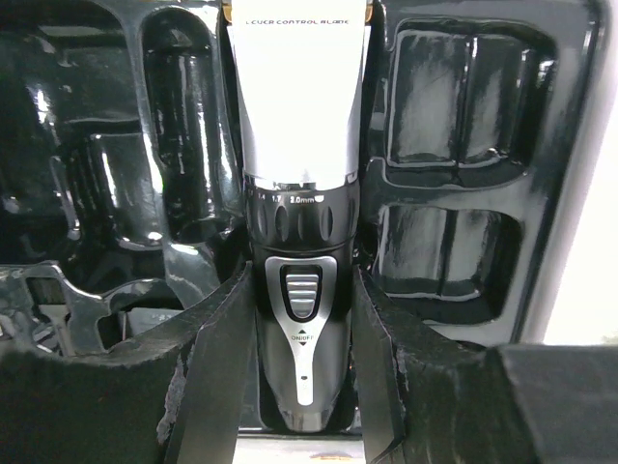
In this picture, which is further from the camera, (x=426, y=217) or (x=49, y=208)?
(x=49, y=208)

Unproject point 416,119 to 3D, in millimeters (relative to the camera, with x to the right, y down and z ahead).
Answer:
(36, -39, 135)

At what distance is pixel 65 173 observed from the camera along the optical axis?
6.22 inches

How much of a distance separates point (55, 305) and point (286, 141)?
5.07 inches

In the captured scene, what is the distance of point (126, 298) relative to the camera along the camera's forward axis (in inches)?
6.47

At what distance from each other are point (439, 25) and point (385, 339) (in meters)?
0.100

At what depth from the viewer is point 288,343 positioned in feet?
0.462

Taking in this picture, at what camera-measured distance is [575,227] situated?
13.2 centimetres

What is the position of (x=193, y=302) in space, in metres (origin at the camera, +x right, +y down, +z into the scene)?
(-0.051, 0.030, 0.159)

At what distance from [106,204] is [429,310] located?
0.154m

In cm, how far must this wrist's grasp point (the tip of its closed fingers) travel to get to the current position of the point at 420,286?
5.3

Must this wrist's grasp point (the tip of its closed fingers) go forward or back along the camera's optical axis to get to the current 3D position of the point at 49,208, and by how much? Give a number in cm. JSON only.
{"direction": "forward", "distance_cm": 3.5}

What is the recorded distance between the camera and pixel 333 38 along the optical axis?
0.106m

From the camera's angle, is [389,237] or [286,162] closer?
[286,162]

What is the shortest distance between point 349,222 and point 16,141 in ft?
0.525

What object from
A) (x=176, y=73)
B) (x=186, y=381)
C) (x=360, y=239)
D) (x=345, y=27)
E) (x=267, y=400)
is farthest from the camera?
(x=267, y=400)

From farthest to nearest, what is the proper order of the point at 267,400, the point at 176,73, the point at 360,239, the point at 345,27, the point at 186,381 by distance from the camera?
1. the point at 267,400
2. the point at 360,239
3. the point at 176,73
4. the point at 345,27
5. the point at 186,381

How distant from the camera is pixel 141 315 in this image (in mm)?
168

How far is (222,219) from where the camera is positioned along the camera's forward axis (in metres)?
0.150

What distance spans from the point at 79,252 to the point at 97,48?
8.5 centimetres

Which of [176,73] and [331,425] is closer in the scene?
[176,73]

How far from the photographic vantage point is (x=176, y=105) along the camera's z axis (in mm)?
133

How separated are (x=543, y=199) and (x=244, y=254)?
0.115m

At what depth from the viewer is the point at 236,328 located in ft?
0.342

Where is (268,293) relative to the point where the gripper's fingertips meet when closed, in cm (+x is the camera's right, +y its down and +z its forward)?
(-1.1, 0.4, -1.5)

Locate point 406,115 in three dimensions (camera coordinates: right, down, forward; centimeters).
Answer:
(3.2, -4.1, 13.5)

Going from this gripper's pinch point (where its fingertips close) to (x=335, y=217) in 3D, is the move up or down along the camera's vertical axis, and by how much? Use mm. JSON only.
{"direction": "up", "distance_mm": 22}
